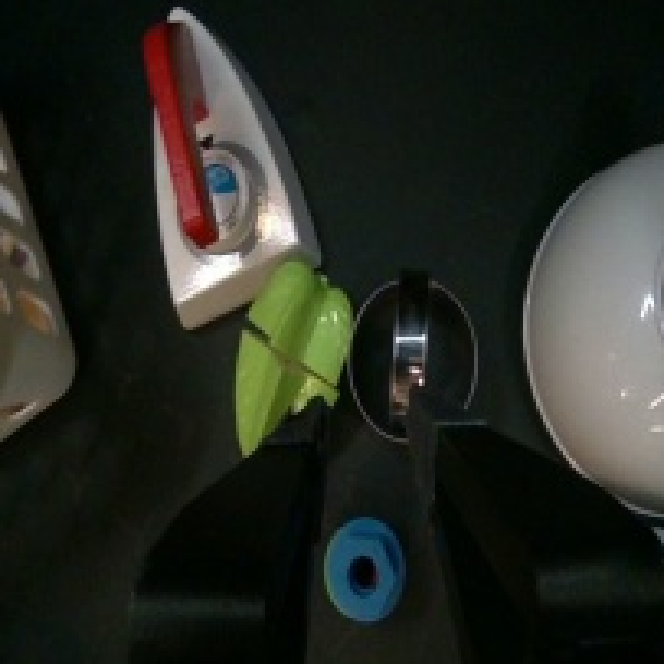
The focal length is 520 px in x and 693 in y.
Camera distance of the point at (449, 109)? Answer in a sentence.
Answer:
It's roughly 257 mm from the lens.
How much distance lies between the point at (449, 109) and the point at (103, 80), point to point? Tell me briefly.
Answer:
About 192 mm, straight-line.
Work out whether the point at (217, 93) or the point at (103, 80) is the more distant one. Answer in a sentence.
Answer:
The point at (103, 80) is further.
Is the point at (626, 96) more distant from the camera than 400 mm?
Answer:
Nope.
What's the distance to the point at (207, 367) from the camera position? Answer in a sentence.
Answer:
The depth is 266 mm.
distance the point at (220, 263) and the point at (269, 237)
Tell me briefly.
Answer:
Looks like 26 mm.
